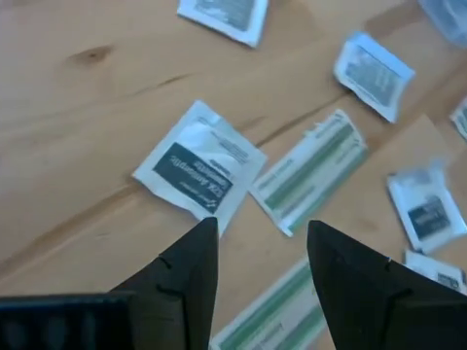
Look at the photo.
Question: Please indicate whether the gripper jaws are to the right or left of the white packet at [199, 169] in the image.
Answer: right

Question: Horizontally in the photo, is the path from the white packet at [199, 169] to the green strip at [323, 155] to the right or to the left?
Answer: right

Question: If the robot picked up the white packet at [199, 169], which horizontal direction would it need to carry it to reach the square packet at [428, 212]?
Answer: right

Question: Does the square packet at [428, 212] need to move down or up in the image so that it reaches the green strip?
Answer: up

